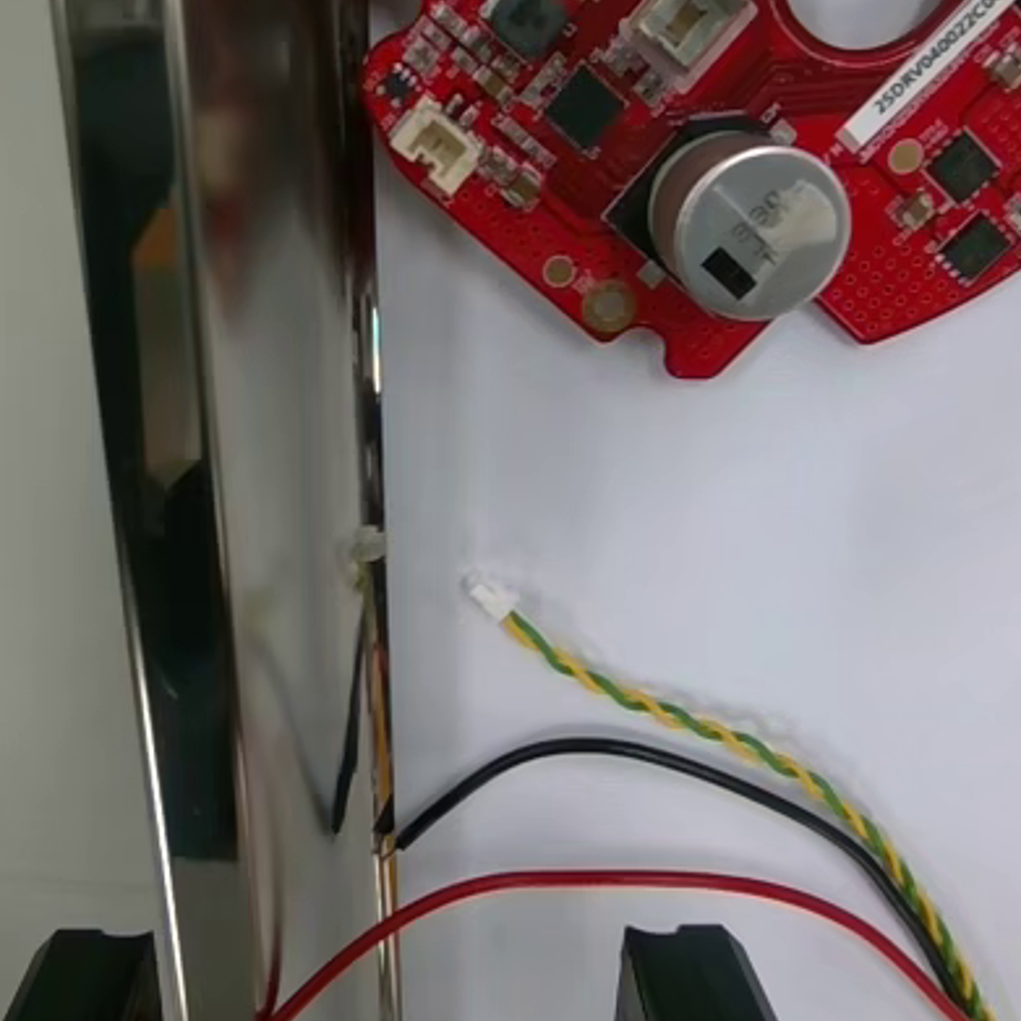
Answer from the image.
[request] Would a small pan to the right move the silver capacitor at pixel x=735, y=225 closer to the edge of the picture?
[reply] No.
[request] Using clock directions with 12 straight ahead, is the silver capacitor nearer 9 o'clock or 3 o'clock for someone behind the camera facing the same way?
[reply] 3 o'clock.
